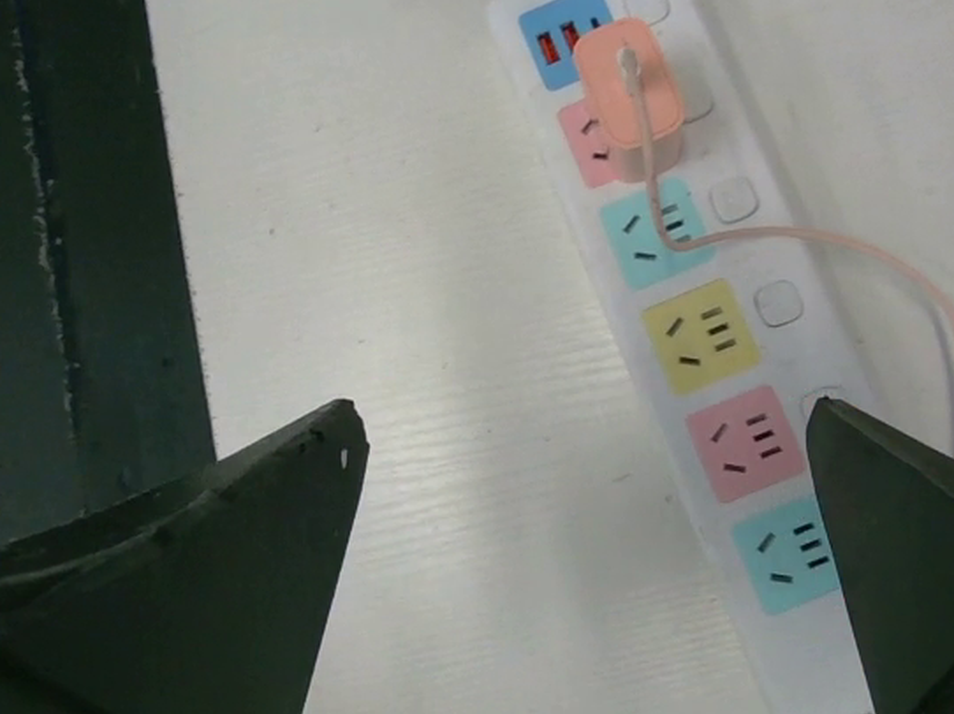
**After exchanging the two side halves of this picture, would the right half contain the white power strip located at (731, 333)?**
no

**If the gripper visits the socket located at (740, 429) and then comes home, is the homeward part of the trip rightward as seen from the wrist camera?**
no

